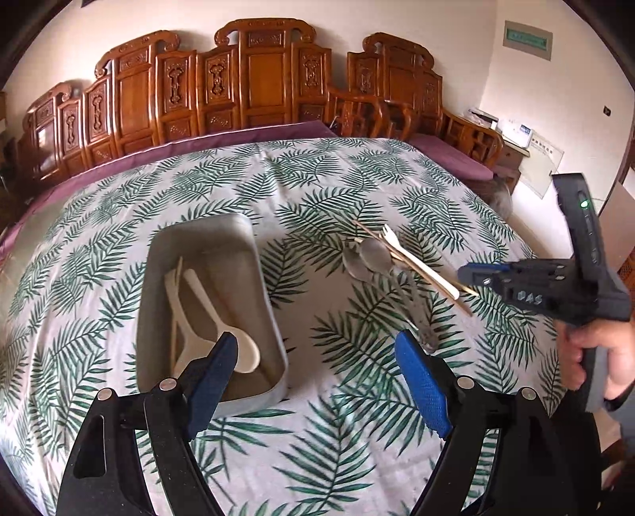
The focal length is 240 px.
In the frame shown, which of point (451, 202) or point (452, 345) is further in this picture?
point (451, 202)

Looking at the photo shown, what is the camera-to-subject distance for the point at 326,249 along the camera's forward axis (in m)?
0.320

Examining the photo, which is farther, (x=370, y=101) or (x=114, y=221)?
(x=370, y=101)

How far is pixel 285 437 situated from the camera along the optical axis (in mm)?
167

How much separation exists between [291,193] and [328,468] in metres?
0.395

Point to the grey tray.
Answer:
(262, 295)

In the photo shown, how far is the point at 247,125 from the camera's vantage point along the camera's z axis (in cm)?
105.0

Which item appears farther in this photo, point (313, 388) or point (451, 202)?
point (451, 202)

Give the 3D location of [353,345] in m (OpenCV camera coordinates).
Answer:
(0.036, 0.074, 0.232)

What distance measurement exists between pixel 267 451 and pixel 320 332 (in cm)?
12.8

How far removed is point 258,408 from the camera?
172mm

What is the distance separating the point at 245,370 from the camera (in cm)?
18.5

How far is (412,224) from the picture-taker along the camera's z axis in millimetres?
382

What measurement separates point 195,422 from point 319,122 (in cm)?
133.5

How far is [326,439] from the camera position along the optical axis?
0.167m

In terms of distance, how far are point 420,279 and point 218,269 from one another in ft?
0.835

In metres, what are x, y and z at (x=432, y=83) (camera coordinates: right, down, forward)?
(0.754, -1.222, 1.115)

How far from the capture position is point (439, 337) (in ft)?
0.796
